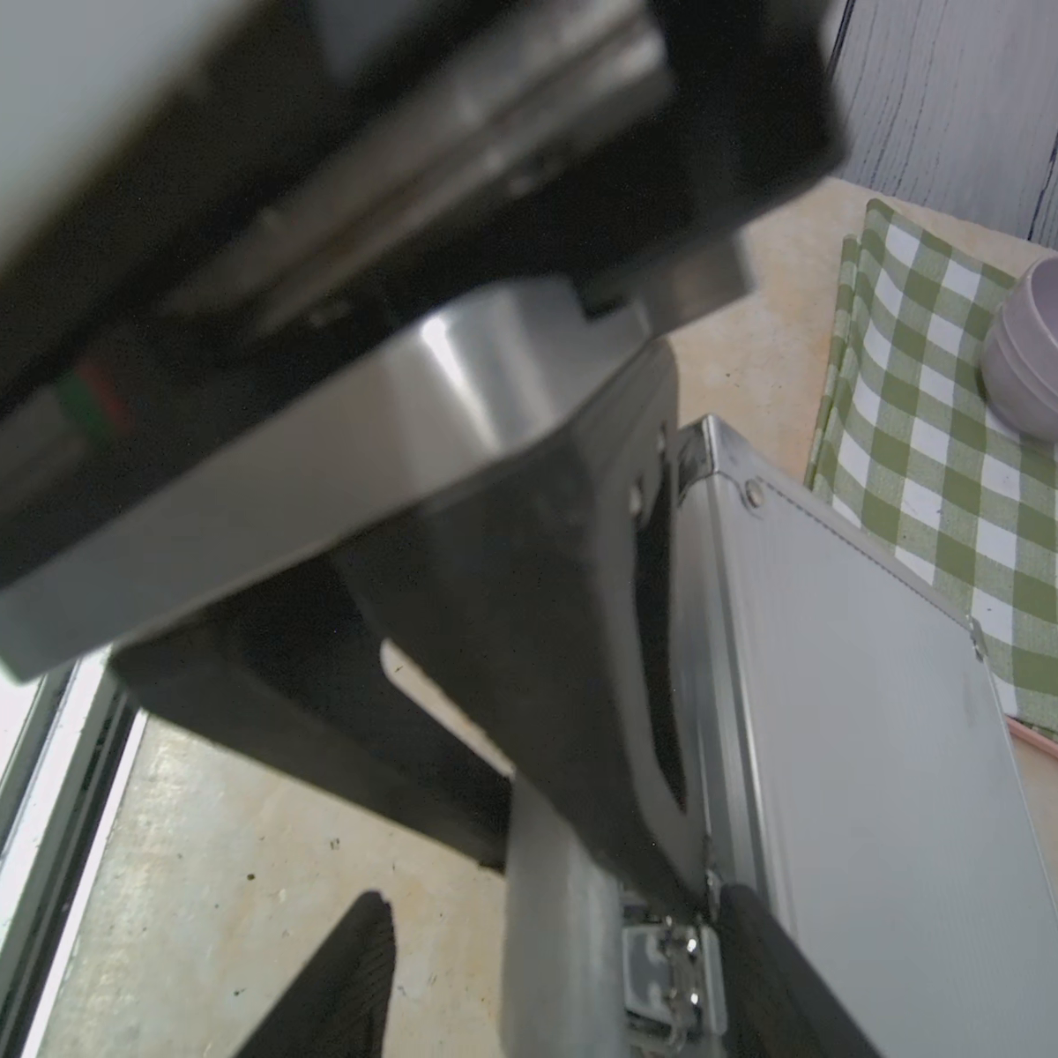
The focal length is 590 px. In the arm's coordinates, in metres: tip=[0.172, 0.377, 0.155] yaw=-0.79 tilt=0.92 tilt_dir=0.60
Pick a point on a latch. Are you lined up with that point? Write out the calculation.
Latch: pixel (664, 970)
Going straight down, the gripper lands at: (560, 901)
Offset right in the picture ≈ 0.014 m
Offset up in the picture ≈ -0.008 m
Picture right, in the arm's axes = (cos(yaw), sin(yaw)) = (cos(-0.79), sin(-0.79)) = (0.704, -0.710)
Picture up, in the arm's axes = (-sin(yaw), cos(yaw)) = (0.710, 0.704)
Move = offset right × picture right + offset up × picture up = 0.014 × (0.704, -0.710) + (-0.008) × (0.710, 0.704) = (0.004, -0.016) m
Goal = tip + move = (0.172, 0.377) + (0.004, -0.016) = (0.176, 0.361) m
Distance to move = √(0.004² + (-0.016)²) = 0.016 m
Lined up (within 0.02 m)? 0.016 < 0.02, so yes
